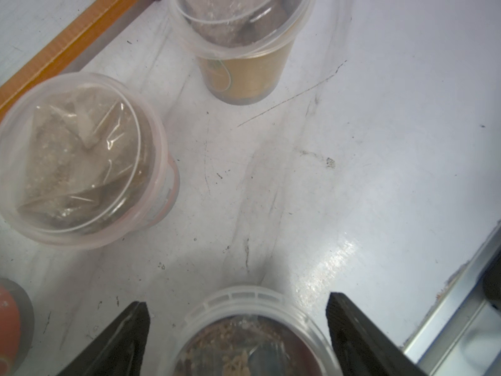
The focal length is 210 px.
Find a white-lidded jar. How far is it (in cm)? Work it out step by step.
Location: (84, 173)
Edges: (49, 79), (107, 243)
Size in the image = √((107 - 49)² + (243 - 79)²) = 174 px
Real size ≈ 7.4 cm
Depth = focal length × real size / size in the image = 210 × 7.4 / 174 = 8.9 cm
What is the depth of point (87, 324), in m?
0.14
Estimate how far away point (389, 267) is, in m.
0.13
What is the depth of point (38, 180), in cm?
8.9
